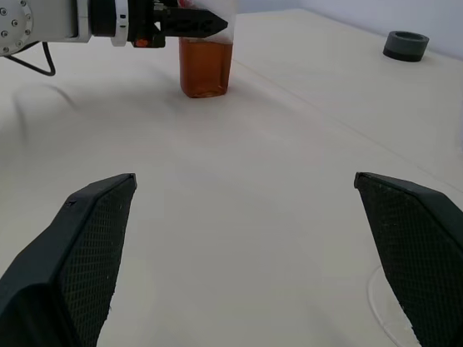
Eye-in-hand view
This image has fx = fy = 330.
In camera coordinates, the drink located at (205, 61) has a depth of 369mm.
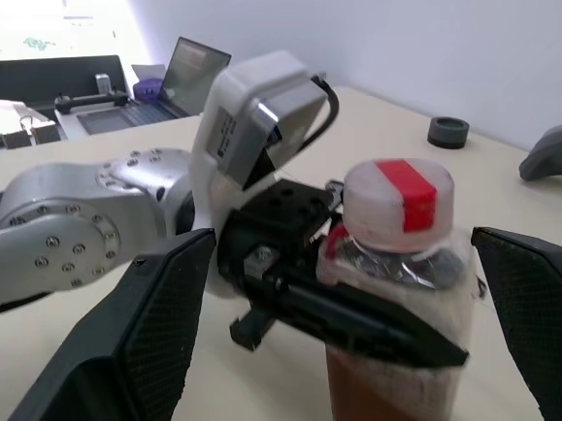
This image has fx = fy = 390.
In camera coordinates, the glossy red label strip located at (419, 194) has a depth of 116mm.
